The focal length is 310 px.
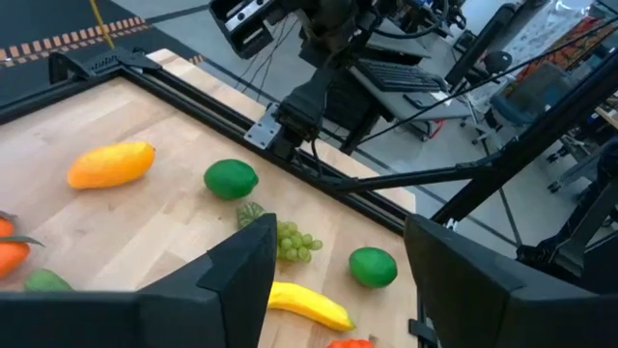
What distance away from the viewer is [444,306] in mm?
81

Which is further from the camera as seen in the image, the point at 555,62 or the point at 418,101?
the point at 555,62

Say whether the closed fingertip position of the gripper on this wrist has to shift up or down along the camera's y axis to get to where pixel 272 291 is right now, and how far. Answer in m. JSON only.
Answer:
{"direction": "down", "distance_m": 0.138}

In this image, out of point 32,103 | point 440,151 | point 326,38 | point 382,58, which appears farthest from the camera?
point 440,151

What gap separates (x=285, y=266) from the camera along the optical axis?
0.501 meters

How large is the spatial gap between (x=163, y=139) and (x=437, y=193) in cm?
247.0

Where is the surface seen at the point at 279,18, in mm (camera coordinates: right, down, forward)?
(-28, -136, 268)

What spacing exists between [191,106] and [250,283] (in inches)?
25.04

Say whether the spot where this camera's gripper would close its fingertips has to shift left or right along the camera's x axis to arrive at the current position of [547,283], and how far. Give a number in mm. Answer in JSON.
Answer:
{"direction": "right", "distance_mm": 36}

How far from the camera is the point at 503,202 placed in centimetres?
314.7

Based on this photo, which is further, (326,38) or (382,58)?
(382,58)

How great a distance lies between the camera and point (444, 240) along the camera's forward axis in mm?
83

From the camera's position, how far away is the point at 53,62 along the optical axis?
1.810 ft

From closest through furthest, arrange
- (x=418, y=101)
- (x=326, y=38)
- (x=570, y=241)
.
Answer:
(x=326, y=38)
(x=570, y=241)
(x=418, y=101)

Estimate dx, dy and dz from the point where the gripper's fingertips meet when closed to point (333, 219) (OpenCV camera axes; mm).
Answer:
(34, 67, 517)

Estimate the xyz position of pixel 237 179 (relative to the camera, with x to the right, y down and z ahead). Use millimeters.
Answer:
(-121, 4, 508)

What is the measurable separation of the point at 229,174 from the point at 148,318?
1.582 feet

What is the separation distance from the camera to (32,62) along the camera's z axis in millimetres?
1655

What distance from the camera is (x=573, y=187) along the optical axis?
431.5 cm

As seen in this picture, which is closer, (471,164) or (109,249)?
(109,249)

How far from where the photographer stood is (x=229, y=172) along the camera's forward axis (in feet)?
1.665

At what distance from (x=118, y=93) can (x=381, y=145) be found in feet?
8.041

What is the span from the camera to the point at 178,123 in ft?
2.016

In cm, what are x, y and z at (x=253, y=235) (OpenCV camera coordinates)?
(-1.6, 1.6, 8.8)

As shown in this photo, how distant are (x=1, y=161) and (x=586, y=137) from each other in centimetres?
572.7

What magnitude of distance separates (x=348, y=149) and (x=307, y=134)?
123.0cm

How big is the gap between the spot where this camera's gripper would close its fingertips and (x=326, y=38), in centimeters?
28.3
